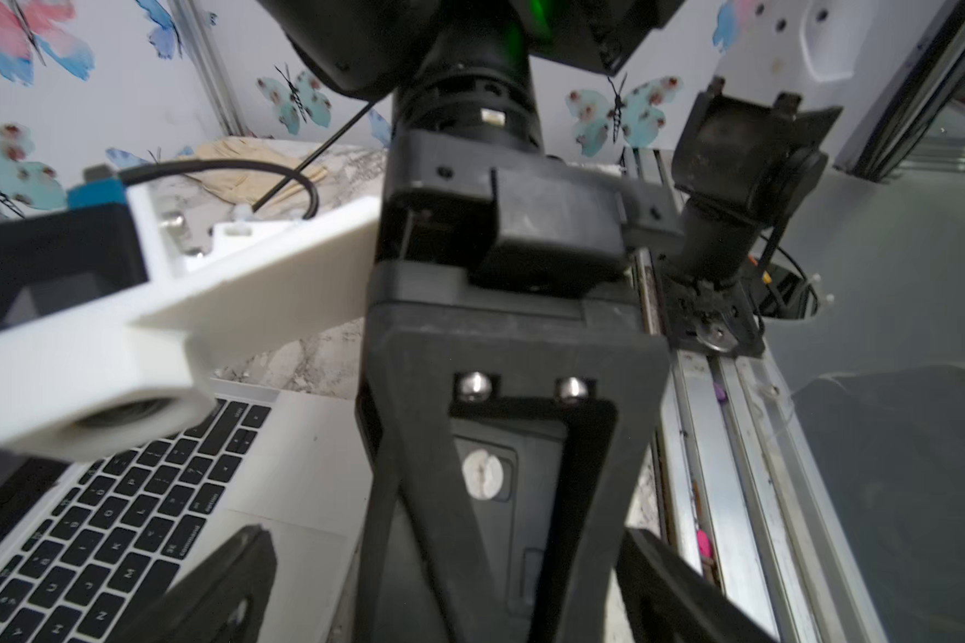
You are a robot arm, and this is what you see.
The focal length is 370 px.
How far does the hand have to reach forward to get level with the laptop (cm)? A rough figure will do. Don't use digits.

eight centimetres

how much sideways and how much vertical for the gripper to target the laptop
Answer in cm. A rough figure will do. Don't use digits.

twenty-three centimetres left, eleven centimetres down

